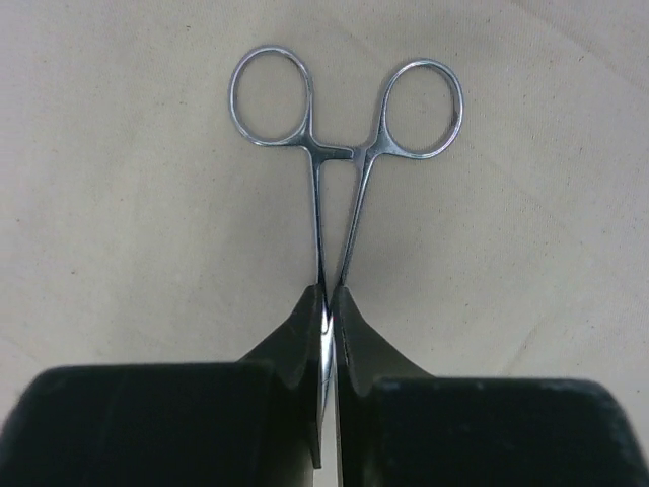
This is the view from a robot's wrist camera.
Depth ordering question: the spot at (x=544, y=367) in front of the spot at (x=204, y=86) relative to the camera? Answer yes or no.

No.

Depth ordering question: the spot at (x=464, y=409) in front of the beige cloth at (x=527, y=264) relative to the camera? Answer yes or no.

Yes.

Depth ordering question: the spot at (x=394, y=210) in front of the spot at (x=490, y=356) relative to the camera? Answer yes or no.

Yes.

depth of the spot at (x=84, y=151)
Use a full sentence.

Looking through the camera, the spot at (x=84, y=151) is about 13.5 cm away.

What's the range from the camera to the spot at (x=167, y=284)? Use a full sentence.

The spot at (x=167, y=284) has a depth from the camera of 15.3 cm.

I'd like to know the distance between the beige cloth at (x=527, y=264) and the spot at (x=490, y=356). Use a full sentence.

distance from the beige cloth at (x=527, y=264) to the spot at (x=490, y=356) is roughly 4.2 cm

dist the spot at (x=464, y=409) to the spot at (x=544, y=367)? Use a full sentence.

A string stretched from the spot at (x=464, y=409) to the spot at (x=544, y=367) would measure 16.0 cm.

